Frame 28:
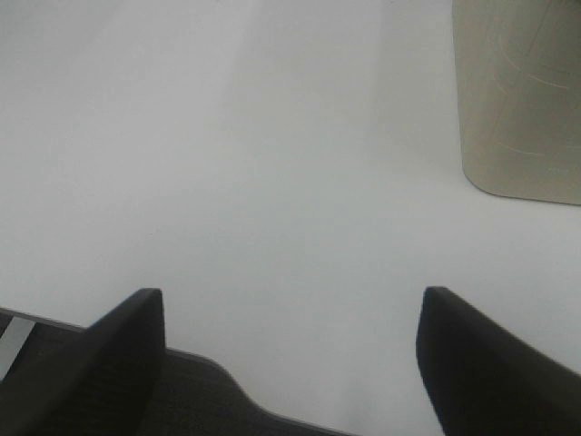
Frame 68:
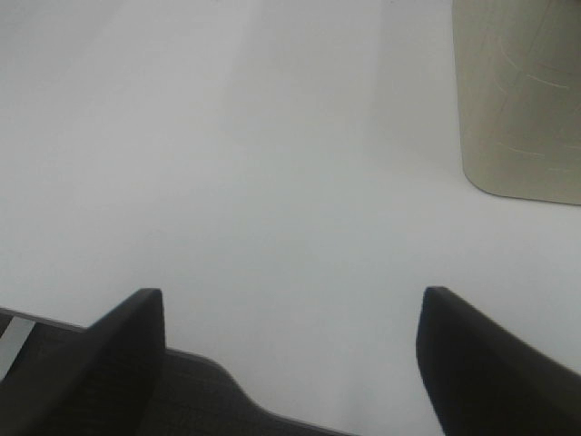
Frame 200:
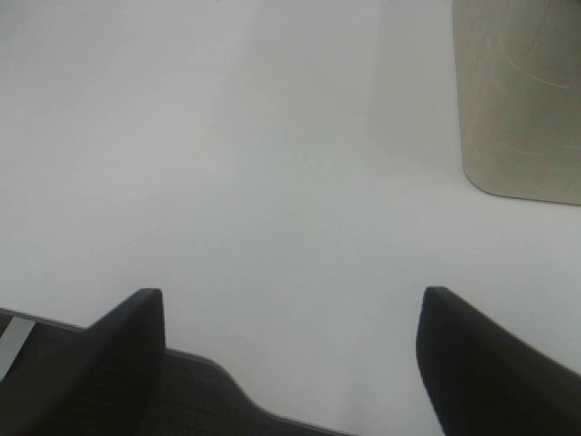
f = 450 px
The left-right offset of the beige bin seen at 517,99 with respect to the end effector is 16.5 centimeters to the right.
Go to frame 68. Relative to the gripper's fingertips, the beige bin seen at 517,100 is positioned 16.6 centimeters to the right, 2.4 centimeters up and 22.4 centimeters forward.
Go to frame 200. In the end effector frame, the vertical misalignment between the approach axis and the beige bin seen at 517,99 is 2.5 centimeters up.
